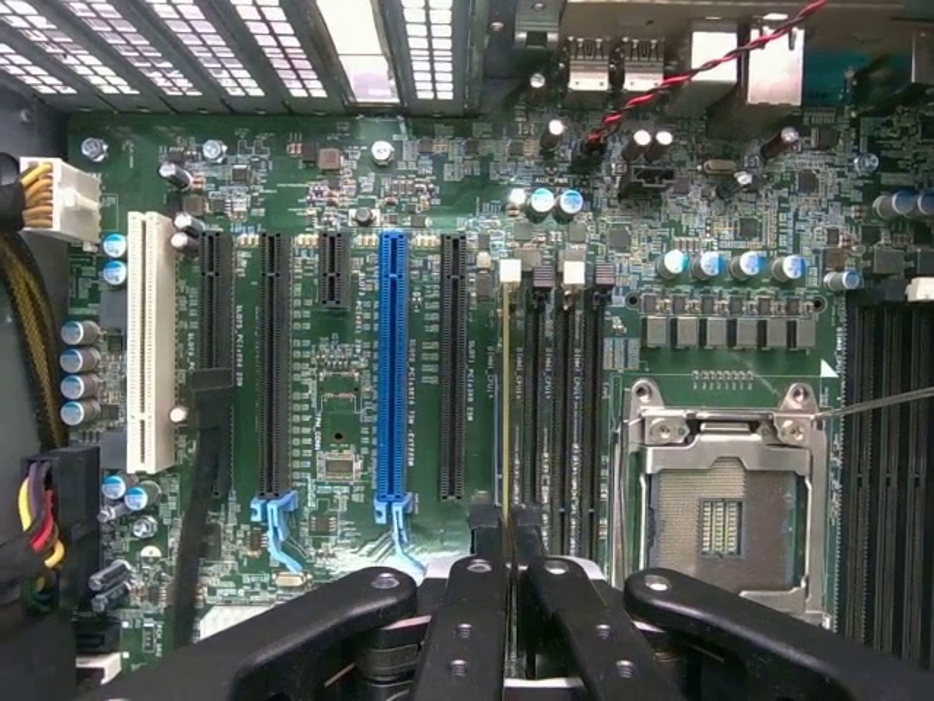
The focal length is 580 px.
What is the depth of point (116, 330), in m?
0.201
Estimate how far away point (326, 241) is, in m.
0.194
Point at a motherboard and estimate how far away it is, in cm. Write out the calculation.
Position in the image: (453, 317)
Endpoints: (76, 392), (843, 371)
Size in the image = sqrt((843 - 76)^2 + (392 - 371)^2) = 767 px
Physical size ≈ 26.9 cm
Depth = focal length * physical size / size in the image = 580 * 26.9 / 767 = 20.3 cm
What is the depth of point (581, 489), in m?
0.203
